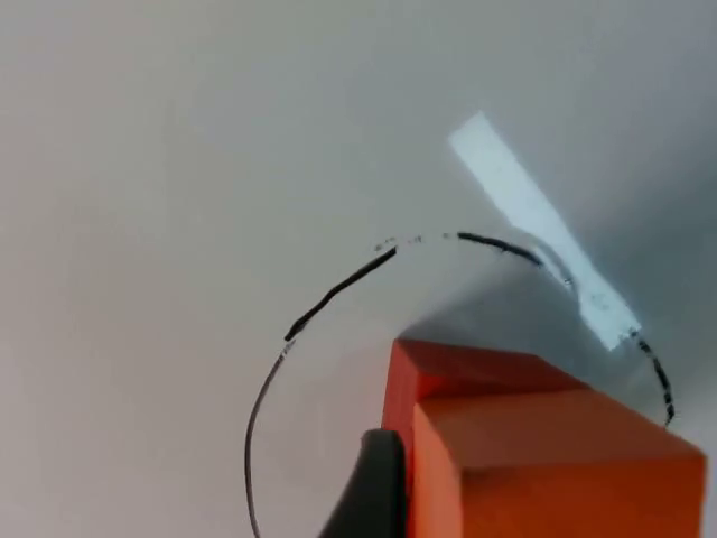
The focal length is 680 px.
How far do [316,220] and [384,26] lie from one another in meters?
0.064

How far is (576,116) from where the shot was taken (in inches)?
8.85

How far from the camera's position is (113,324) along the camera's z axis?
224 mm

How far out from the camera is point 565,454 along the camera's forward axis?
13.2cm

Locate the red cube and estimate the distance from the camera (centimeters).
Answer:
(471, 365), 19.6 centimeters

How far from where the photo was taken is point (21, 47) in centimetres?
21.0

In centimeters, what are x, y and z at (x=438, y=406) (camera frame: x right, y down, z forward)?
(1.8, 3.0, 16.4)

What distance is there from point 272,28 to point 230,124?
0.032 m

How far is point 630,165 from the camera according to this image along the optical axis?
0.750ft

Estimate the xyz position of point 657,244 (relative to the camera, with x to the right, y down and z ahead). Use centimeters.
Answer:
(9.9, -1.2, 23.4)

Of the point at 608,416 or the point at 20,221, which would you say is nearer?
the point at 608,416

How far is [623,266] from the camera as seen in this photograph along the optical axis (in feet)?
0.766

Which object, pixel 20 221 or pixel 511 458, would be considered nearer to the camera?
pixel 511 458

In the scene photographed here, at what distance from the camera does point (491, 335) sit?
233 millimetres

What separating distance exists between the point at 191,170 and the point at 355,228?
5.5 centimetres

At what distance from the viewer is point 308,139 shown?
0.220m

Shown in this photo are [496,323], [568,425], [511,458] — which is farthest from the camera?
[496,323]

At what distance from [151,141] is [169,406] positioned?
86 millimetres

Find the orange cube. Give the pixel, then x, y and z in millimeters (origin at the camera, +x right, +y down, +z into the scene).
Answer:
(553, 471), at (35, 34, 125)
